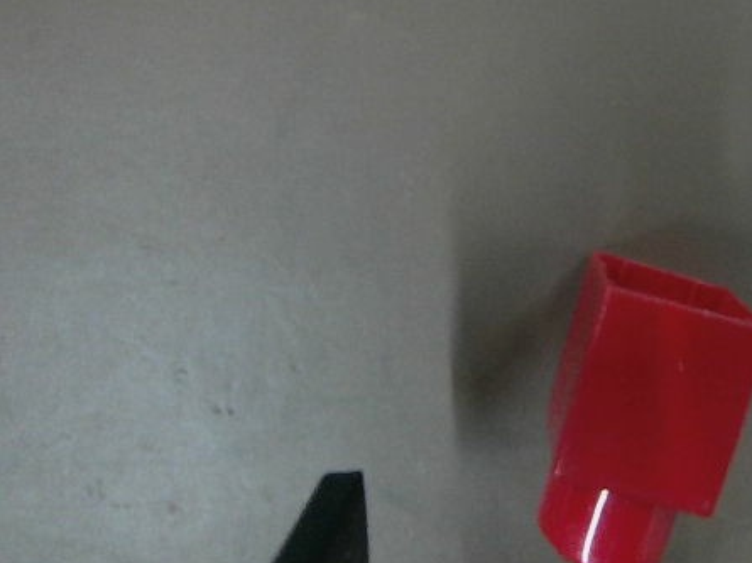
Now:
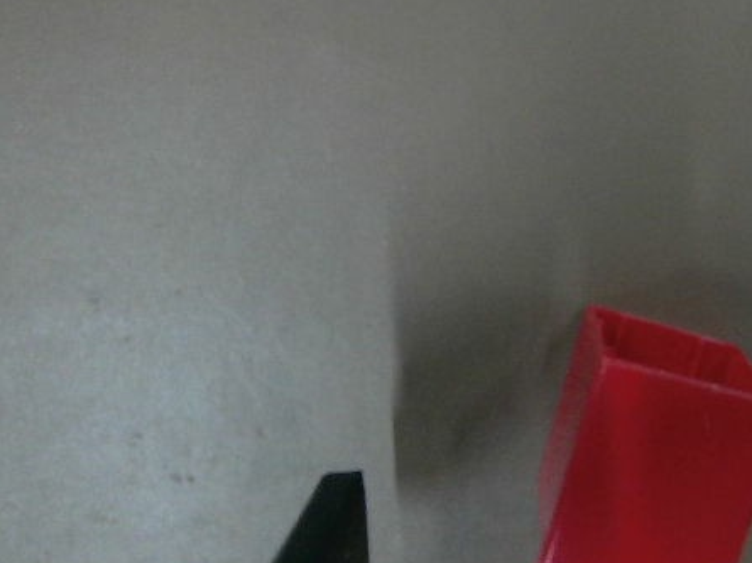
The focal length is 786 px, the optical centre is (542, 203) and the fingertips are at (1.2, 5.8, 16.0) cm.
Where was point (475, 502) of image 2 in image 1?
[491, 433]
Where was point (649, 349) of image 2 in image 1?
[648, 284]
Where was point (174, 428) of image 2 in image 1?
[216, 363]
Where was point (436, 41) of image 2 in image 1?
[457, 11]
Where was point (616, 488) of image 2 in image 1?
[619, 405]
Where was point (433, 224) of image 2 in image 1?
[453, 176]
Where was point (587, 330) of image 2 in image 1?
[592, 272]
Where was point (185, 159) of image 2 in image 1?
[229, 118]
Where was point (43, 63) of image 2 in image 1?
[101, 31]
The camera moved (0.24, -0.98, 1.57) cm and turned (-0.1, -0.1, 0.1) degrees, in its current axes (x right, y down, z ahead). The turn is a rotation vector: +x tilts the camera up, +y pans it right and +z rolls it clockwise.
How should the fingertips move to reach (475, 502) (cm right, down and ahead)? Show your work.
Match in image 1: (491, 433)
Lens distortion: small
With the camera's turn undone = (491, 433) rotated by (0.1, 0.1, -0.1) degrees = (493, 432)
Disparity in y = 432 - 502 = -70 px
Pixels from centre = 432 - 203 = 229 px
Depth = (focal length * move down - pixels from centre * move ahead) / disparity = (786 * (-0.98) - 229 * 1.57) / (-70) = (-770.28 - 359.53) / (-70) = -1129.81 / (-70) = 16.1 cm
Right of the camera = (x - centre x) * depth / focal length = (475 - 542) * 16.1 / 786 = -1.4 cm
Down from the camera = (y - centre y) * depth / focal length = (502 - 203) * 16.1 / 786 = 6.1 cm
From the fingertips = (right, down, depth) - fingertips = (-1.4, 6.1, 16.1) - (1.2, 5.8, 16.0) = (-2.6, 0.3, 0.1) cm
Would closing now pinch that exact spot? maybe
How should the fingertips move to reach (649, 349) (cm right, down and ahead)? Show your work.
Match in image 1: (648, 284)
Lens distortion: small
With the camera's turn undone = (648, 284) rotated by (0.1, 0.1, -0.1) degrees = (650, 282)
Disparity in y = 282 - 349 = -67 px
Pixels from centre = 282 - 203 = 79 px
Depth = (focal length * move down - pixels from centre * move ahead) / disparity = (786 * (-0.98) - 79 * 1.57) / (-67) = (-770.28 - 124.03) / (-67) = -894.31 / (-67) = 13.3 cm
Right of the camera = (x - centre x) * depth / focal length = (649 - 542) * 13.3 / 786 = 1.8 cm
Down from the camera = (y - centre y) * depth / focal length = (349 - 203) * 13.3 / 786 = 2.5 cm
From the fingertips = (right, down, depth) - fingertips = (1.8, 2.5, 13.3) - (1.2, 5.8, 16.0) = (0.6, -3.3, -2.7) cm
Would closing now pinch that exact spot? no
